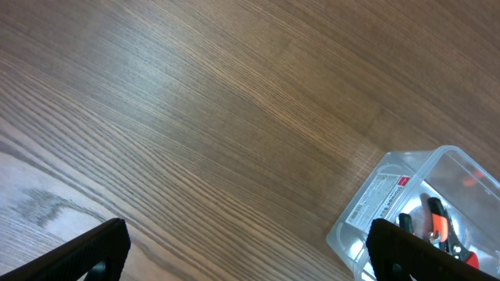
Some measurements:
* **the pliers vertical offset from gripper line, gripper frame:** Down: 21.2 centimetres
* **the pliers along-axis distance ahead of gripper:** 19.3 centimetres
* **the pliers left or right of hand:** Right
